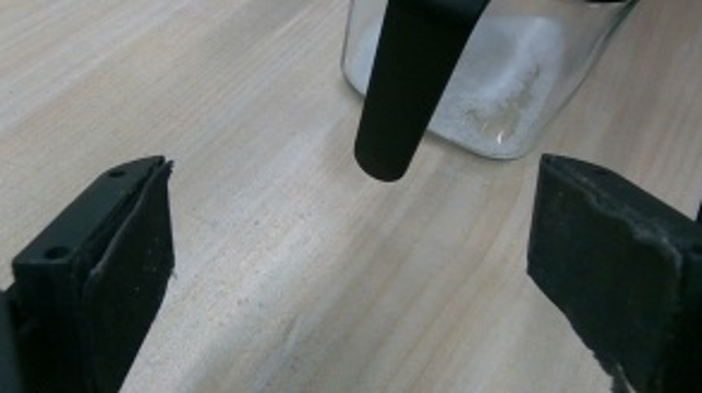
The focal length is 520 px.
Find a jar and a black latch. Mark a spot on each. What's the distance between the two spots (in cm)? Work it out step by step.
Jar: pixel (509, 77), depth ≈ 14.2 cm
Black latch: pixel (408, 63), depth ≈ 11.5 cm
Difference across the image ≈ 3.3 cm
Depth difference = 14.2 − 11.5 = 2.7 cm
Distance = √(difference across the image² + depth difference²) = √(3.3² + 2.7²) = 4.3 cm
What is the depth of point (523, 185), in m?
0.169
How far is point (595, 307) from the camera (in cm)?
8.0
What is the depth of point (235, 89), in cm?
18.3
